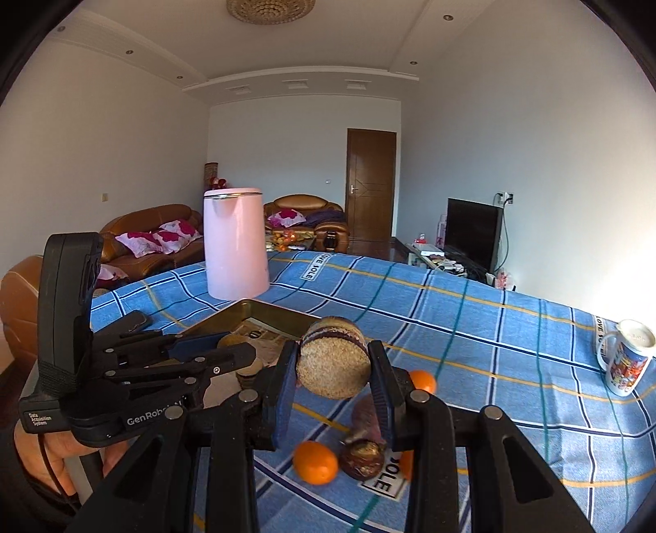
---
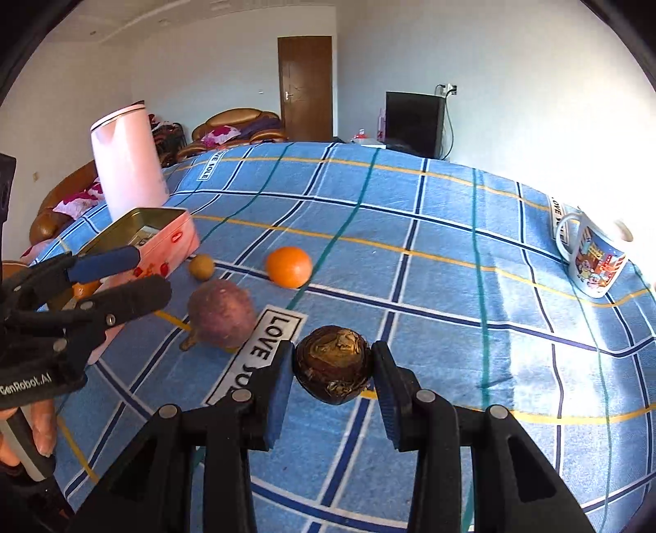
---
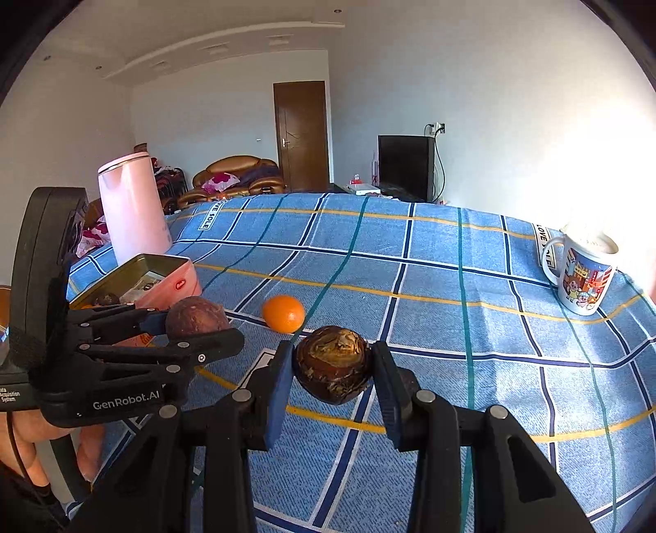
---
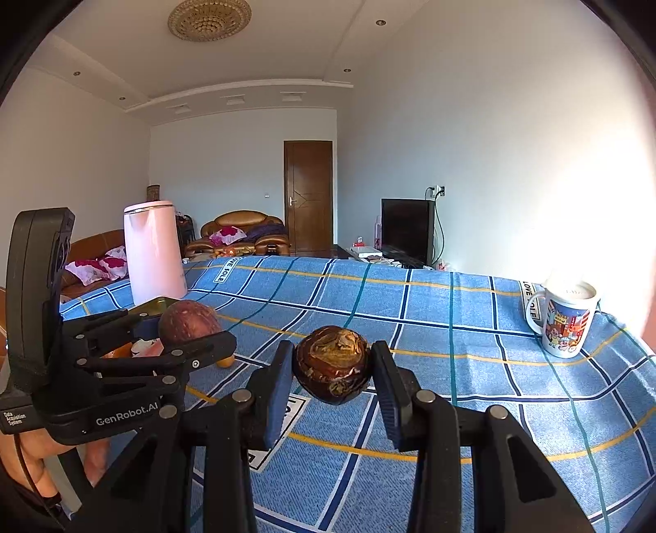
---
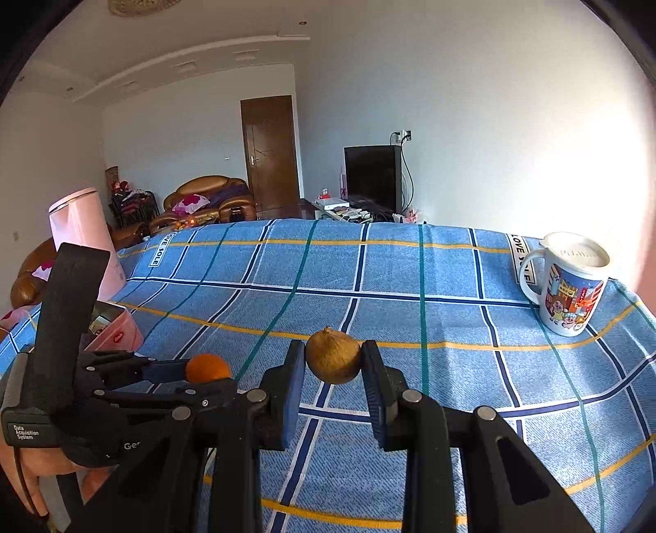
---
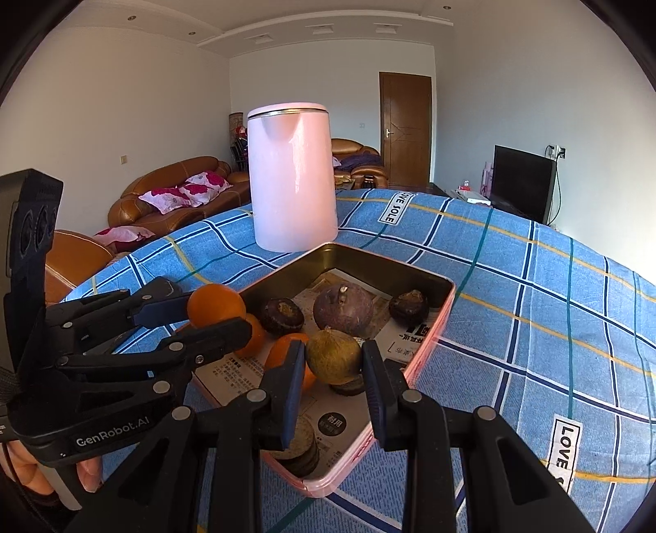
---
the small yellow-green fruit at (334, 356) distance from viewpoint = 0.11 meters.
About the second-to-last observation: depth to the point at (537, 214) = 0.76 meters.
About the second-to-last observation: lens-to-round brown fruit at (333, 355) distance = 0.11 meters.
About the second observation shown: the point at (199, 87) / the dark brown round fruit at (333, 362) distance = 4.58 meters.
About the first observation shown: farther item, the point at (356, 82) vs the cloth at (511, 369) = The point at (356, 82).
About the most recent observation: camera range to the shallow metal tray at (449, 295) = 0.19 meters.
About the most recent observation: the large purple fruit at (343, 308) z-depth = 0.19 meters.
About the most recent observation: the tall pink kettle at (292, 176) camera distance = 0.32 meters.
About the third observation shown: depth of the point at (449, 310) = 0.24 meters.
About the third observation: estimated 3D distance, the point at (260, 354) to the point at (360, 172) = 3.17 meters.
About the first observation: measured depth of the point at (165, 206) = 2.71 meters.
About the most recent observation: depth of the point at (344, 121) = 3.51 meters.
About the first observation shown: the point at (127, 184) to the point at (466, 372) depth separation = 1.92 meters.
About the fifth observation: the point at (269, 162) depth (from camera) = 3.93 meters.
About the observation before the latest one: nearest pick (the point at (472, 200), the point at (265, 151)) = The point at (472, 200).
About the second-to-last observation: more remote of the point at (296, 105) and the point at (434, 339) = The point at (296, 105).
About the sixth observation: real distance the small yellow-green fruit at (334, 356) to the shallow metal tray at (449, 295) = 0.13 meters.
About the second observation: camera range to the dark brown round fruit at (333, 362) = 0.10 meters.
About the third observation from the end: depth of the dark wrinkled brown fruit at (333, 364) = 0.10 meters.
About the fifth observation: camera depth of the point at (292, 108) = 3.60 meters.
